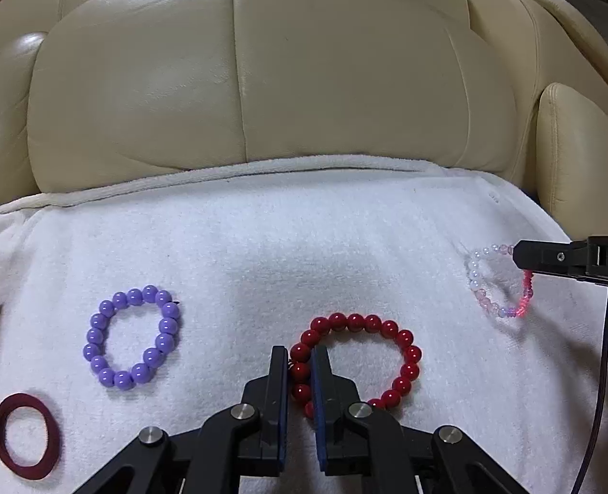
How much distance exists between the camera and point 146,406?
4.09 inches

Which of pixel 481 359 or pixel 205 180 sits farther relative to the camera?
pixel 205 180

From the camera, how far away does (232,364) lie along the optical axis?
12.6cm

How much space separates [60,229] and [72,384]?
0.15 meters

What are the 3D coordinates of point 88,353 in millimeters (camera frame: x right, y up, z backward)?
(-108, -50, -111)

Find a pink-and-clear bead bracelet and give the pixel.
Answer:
[483,304]

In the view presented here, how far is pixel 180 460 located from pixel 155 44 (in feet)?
0.97

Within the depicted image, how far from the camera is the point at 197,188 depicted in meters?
0.23

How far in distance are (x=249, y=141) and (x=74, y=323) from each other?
0.20m

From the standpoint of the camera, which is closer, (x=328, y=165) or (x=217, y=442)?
(x=217, y=442)

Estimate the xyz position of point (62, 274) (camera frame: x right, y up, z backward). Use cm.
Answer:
(-16.5, -1.3, -15.1)

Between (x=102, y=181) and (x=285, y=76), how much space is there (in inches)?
7.43

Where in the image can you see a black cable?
(601, 382)

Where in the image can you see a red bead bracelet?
(407, 367)

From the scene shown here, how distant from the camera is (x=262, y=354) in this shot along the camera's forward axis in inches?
5.20

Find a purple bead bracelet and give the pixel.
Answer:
[106, 308]

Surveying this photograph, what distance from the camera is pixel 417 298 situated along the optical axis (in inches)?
6.67

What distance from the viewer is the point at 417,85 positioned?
271 mm

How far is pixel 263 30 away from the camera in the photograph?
212 mm

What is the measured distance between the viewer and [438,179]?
290mm

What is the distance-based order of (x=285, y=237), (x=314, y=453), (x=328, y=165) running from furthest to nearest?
1. (x=328, y=165)
2. (x=285, y=237)
3. (x=314, y=453)

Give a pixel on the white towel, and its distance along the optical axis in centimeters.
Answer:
(342, 236), 20.0 centimeters
